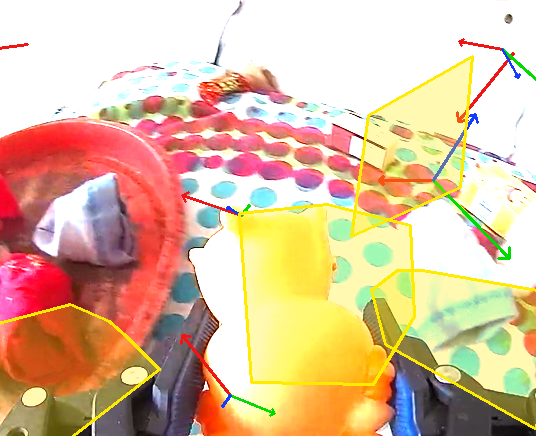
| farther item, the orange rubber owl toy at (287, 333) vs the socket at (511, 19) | socket |
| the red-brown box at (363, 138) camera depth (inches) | 12.2 |
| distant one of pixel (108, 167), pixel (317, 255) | pixel (108, 167) |
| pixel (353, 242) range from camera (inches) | 10.2 |
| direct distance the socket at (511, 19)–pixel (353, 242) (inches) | 10.5 |
